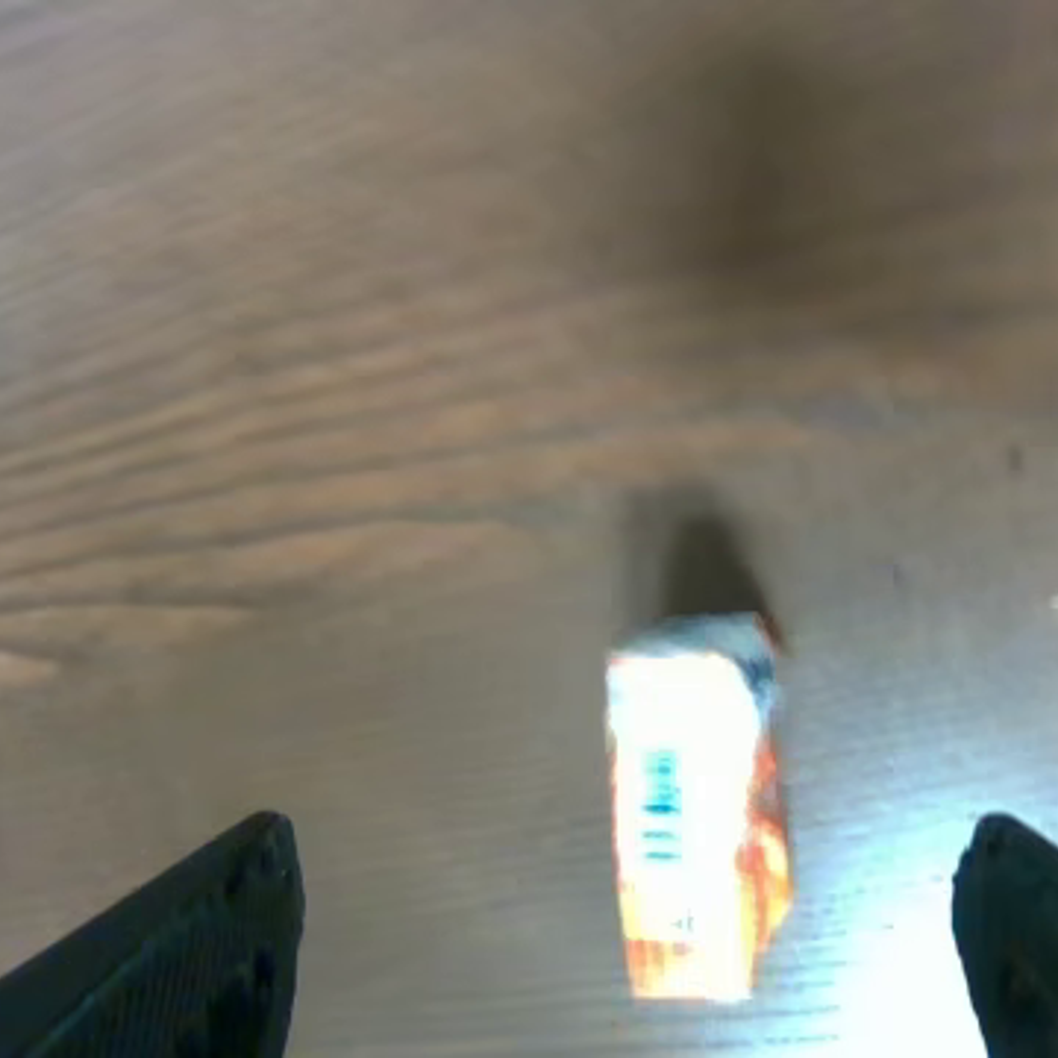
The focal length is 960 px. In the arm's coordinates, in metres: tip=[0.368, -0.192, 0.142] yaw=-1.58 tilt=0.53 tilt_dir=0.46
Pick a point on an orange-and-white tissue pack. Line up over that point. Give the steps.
Orange-and-white tissue pack: at (700, 824)
Going straight down, the gripper lands at: (742, 702)
Offset right in the picture ≈ -0.008 m
Offset up in the picture ≈ -0.024 m
Picture right, in the arm's axes = (cos(yaw), sin(yaw)) = (cos(-1.58), sin(-1.58)) = (-0.009, -1.000)
Picture up, in the arm's axes = (-sin(yaw), cos(yaw)) = (1.000, -0.009)
Move = offset right * picture right + offset up * picture up = -0.008 * (-0.009, -1.000) + (-0.024) * (1.000, -0.009) = (-0.024, 0.008) m
New position = tip + move = (0.368, -0.192) + (-0.024, 0.008) = (0.344, -0.184) m
Distance to move = sqrt((-0.024)^2 + 0.008^2) = 0.025 m
Already lined up (within 0.02 m)? 0.025 >= 0.02, so no
